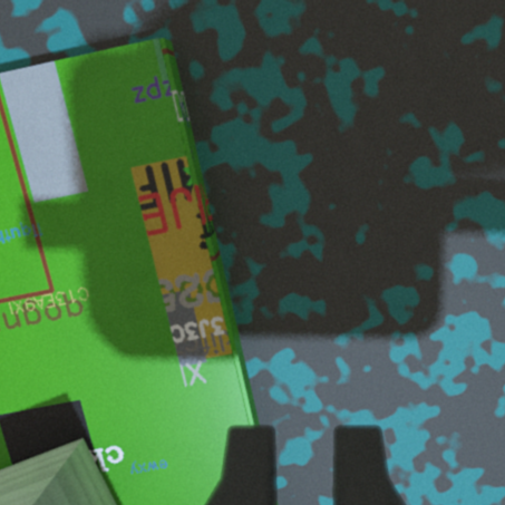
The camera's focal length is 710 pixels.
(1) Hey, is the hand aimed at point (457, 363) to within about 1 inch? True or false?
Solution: False
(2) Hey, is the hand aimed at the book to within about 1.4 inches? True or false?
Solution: False
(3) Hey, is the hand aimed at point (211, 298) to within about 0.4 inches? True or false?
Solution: False
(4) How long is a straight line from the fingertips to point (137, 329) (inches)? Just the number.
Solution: 2.9
